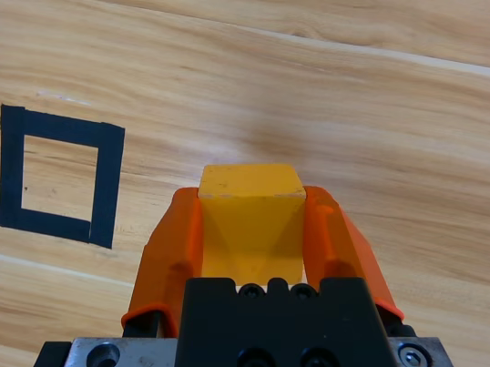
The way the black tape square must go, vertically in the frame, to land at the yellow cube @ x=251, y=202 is down.
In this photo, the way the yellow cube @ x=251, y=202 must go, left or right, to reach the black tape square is left.
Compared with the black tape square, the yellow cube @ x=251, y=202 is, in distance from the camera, closer.
